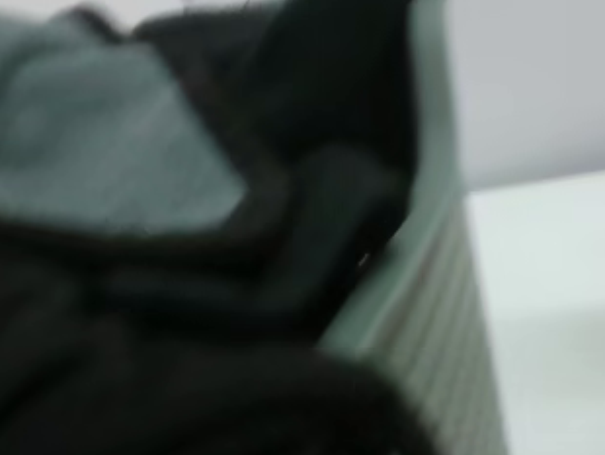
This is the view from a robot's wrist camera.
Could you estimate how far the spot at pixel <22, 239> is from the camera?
16.5 centimeters

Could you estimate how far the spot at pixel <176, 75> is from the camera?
29.1 centimeters

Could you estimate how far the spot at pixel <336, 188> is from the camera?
21.4 centimeters

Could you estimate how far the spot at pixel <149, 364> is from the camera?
13.3 centimeters

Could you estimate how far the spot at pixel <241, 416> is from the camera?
13.1 centimeters

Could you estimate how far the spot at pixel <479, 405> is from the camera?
28.9 centimeters

